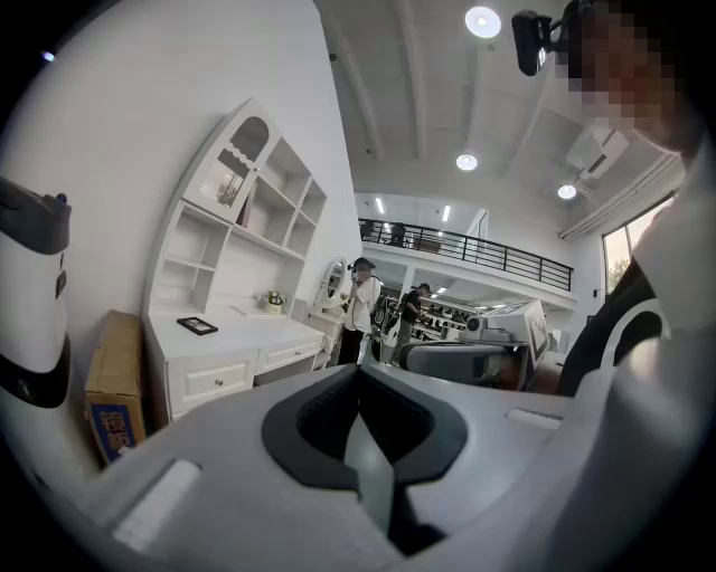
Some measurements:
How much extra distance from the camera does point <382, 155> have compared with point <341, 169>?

240cm

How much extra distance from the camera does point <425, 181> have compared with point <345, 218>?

196cm

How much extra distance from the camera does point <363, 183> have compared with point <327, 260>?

255cm

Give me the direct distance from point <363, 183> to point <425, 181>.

194cm

